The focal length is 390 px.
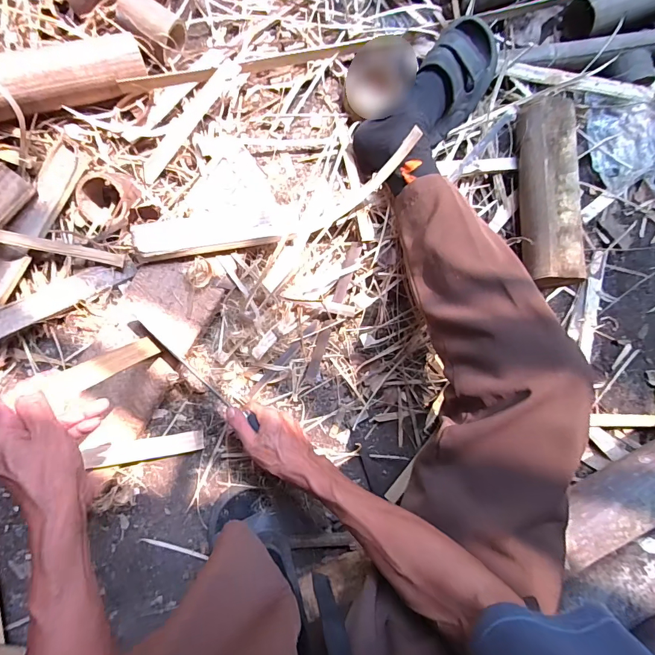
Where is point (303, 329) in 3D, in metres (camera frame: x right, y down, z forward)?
(-0.038, 0.003, 0.614)

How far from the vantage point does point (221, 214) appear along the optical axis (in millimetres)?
572

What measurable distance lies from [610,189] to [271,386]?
2.232ft

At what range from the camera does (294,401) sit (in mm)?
620

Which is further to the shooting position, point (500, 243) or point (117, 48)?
point (117, 48)

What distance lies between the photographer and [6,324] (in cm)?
55.1

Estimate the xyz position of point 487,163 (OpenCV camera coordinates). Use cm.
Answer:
(25.5, -26.1, 62.9)

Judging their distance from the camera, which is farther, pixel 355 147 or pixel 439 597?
pixel 355 147

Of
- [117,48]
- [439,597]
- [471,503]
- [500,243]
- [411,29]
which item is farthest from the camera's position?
[411,29]

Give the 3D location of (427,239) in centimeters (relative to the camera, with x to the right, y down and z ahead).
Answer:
(12.9, -11.3, 50.7)

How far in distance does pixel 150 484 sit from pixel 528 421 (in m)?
0.526

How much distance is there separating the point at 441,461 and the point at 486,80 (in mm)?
575

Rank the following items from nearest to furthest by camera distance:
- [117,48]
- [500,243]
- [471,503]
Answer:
[471,503] < [500,243] < [117,48]

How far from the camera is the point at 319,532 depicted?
0.616m

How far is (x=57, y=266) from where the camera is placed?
584 mm

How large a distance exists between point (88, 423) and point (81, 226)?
1.099 feet

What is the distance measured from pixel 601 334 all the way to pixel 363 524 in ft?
1.778

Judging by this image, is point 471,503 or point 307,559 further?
point 307,559

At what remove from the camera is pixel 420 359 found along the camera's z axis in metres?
0.660

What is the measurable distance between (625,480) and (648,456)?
0.201ft

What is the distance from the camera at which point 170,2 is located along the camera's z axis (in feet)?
2.099

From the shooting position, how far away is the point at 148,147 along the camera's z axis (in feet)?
2.076

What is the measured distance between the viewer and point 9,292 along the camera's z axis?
0.579m
